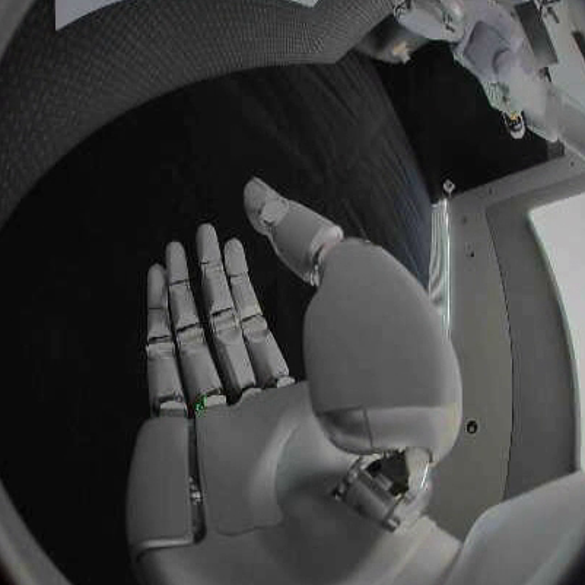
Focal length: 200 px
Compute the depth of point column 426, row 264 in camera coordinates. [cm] It's 170.8cm away.
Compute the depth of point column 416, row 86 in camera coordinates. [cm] It's 132.9cm away.
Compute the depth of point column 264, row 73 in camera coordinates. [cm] It's 62.0cm away.
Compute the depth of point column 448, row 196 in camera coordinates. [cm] It's 205.2cm away.
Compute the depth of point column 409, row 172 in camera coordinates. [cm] It's 157.5cm away.
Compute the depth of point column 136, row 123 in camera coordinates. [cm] It's 36.3cm away.
